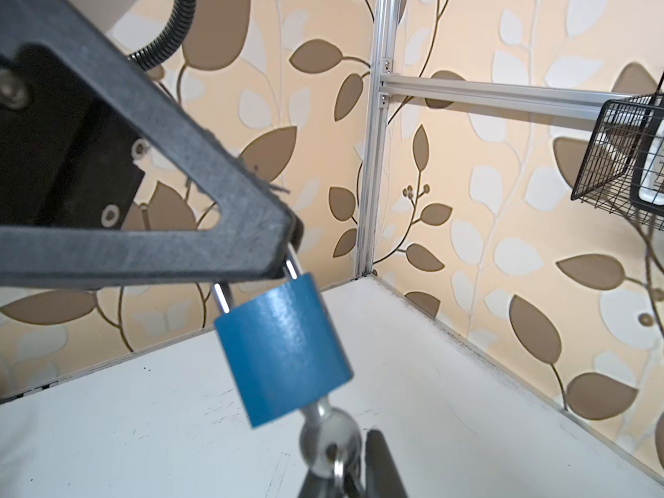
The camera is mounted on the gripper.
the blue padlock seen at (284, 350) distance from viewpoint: 7 centimeters
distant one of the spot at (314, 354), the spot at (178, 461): the spot at (178, 461)
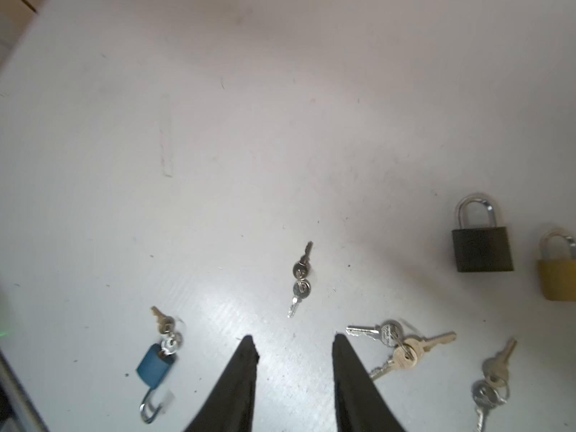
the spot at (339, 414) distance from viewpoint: 6 centimeters
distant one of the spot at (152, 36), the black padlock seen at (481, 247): the spot at (152, 36)
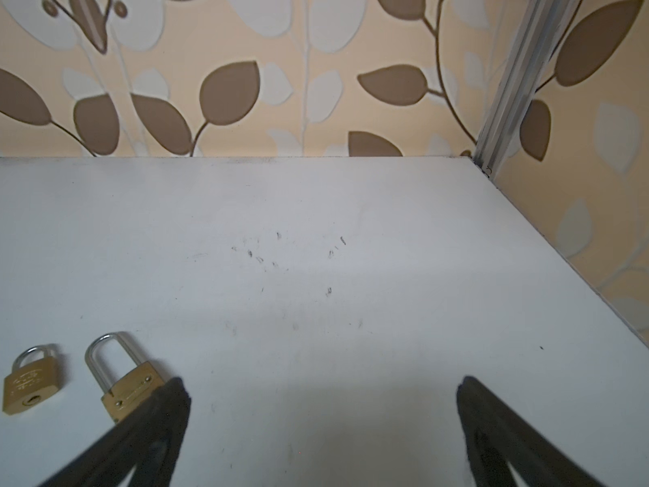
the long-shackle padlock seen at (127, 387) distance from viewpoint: 17 centimeters
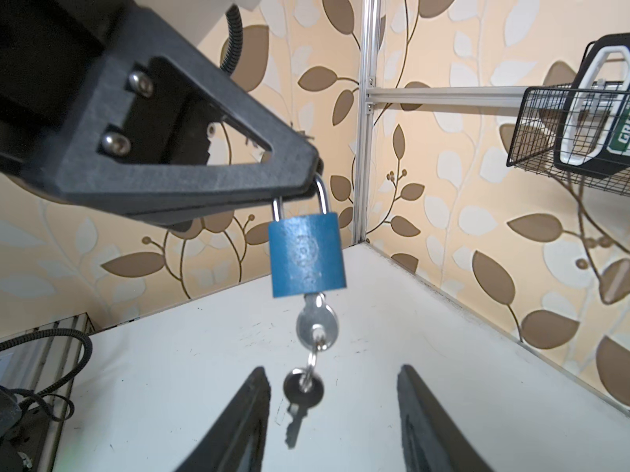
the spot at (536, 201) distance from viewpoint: 45 centimeters
